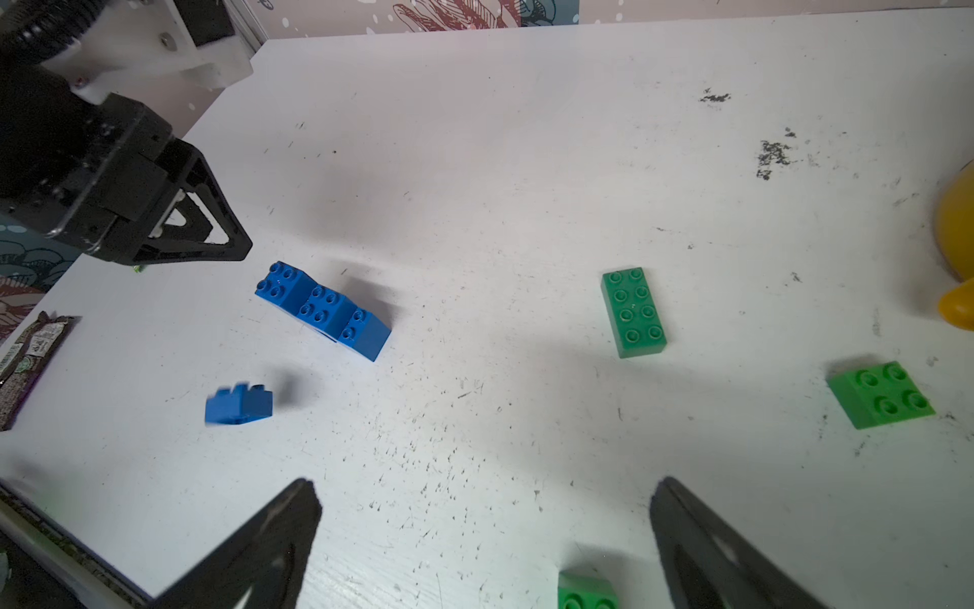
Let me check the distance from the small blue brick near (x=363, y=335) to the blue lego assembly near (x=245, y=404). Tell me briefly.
I'd say 9.8 centimeters.
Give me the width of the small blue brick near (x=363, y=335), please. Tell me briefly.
I'd put it at 3.8 centimeters.
